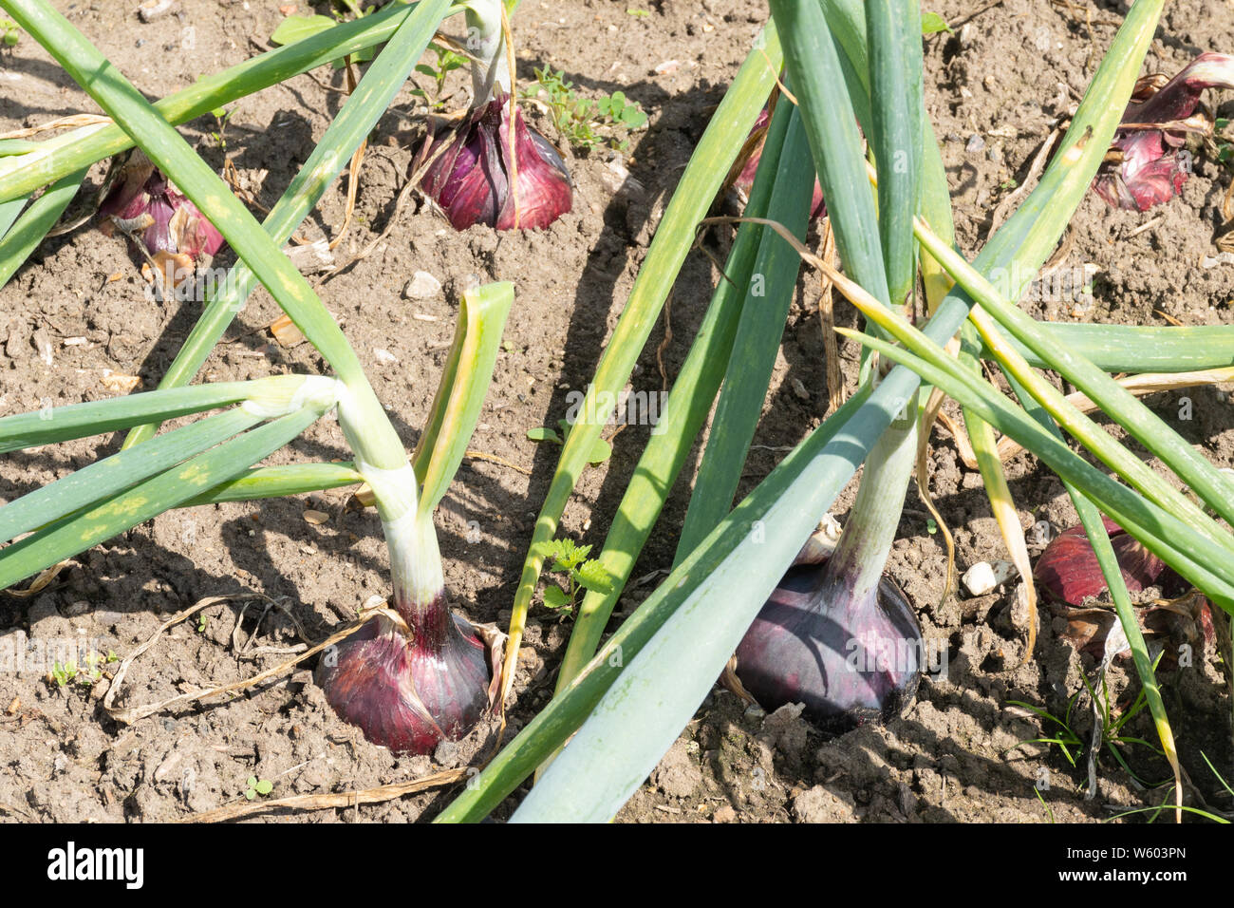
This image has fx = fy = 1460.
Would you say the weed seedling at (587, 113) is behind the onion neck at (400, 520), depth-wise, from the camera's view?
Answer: Yes
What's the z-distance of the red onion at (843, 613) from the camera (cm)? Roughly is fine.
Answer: It's about 60 cm away.
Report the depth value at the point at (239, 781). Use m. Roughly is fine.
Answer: The point at (239, 781) sits about 0.59 m away.
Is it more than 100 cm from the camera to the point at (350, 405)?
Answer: No
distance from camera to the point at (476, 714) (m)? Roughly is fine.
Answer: Roughly 0.61 m from the viewpoint.
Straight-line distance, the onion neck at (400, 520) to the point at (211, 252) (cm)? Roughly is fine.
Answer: 29 cm
